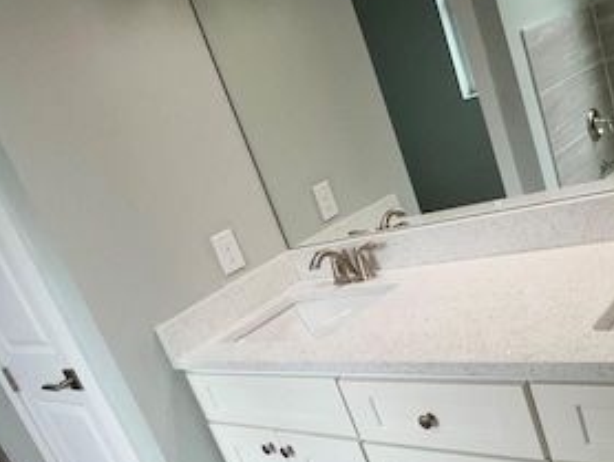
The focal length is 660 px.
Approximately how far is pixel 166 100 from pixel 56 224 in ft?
1.59

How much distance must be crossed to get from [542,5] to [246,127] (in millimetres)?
952

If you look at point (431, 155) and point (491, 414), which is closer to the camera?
point (491, 414)

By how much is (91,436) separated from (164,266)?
2.11 feet

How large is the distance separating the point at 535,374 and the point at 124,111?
50.0 inches

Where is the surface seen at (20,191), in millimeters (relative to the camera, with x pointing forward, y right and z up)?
(1645, -674, 84)

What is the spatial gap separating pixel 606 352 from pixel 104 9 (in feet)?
4.90

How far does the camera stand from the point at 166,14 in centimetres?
195

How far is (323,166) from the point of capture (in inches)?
81.0

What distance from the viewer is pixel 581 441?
1060 mm

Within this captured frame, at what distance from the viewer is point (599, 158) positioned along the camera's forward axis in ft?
4.72

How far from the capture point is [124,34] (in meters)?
1.86

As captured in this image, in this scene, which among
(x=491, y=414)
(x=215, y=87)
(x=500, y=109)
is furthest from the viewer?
(x=215, y=87)

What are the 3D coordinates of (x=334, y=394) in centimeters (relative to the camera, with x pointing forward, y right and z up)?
(145, 6, -37)

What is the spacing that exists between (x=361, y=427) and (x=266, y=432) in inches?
14.2

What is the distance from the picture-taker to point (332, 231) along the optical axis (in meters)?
2.07

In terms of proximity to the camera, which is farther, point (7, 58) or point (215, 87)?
point (215, 87)

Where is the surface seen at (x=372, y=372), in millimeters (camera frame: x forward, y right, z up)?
(1331, 137, -295)

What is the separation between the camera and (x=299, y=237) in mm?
2127

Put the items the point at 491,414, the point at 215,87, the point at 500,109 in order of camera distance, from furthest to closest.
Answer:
the point at 215,87 > the point at 500,109 > the point at 491,414

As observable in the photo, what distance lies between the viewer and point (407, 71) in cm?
176

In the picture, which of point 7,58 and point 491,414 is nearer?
point 491,414

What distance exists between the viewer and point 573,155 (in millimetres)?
1476
